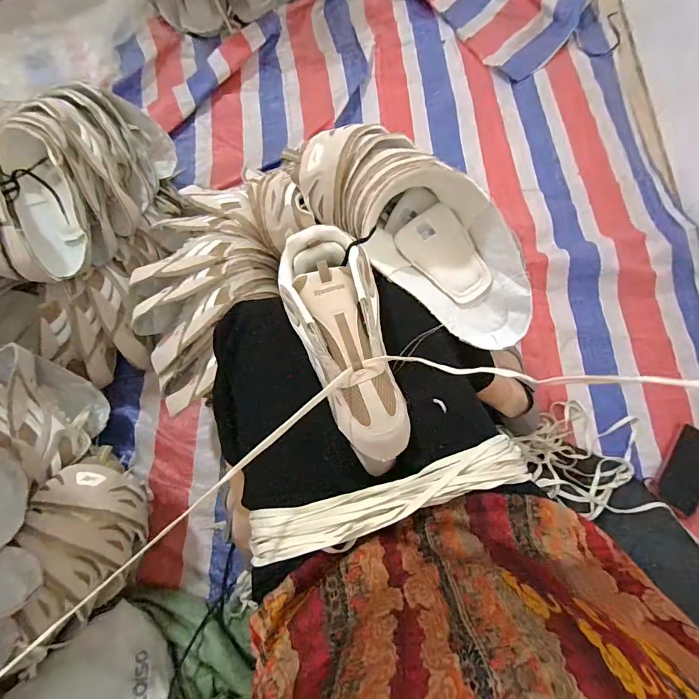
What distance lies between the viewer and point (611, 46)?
104.0 centimetres

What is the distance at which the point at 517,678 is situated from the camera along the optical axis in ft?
0.666

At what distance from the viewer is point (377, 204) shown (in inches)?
18.91

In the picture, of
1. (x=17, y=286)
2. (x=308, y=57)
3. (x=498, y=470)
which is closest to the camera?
(x=498, y=470)

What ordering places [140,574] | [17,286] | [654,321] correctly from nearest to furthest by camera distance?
[140,574] → [17,286] → [654,321]

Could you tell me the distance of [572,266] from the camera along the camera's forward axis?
32.95 inches

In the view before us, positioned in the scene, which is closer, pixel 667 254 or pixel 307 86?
pixel 667 254

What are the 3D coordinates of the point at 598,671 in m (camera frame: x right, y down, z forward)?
(0.121, 0.156, 0.194)

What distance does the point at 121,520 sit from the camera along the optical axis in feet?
1.865

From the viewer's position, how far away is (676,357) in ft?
2.518

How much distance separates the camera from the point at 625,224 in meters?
0.863

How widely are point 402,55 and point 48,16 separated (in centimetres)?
94.5

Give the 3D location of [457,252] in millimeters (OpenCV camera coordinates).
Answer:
(146, -130, 536)

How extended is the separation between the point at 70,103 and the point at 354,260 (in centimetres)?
61.0

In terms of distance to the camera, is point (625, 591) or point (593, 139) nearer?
point (625, 591)

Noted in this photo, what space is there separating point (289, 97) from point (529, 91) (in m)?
0.604

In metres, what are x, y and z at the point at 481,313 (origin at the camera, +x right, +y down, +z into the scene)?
(0.177, -0.048, 0.535)

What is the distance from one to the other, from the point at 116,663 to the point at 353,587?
41.3 centimetres

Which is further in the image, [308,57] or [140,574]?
[308,57]

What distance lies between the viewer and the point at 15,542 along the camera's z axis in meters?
0.506

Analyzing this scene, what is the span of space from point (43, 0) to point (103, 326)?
0.995 metres

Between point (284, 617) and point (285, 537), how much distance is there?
0.216ft

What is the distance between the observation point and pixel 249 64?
1.023 metres
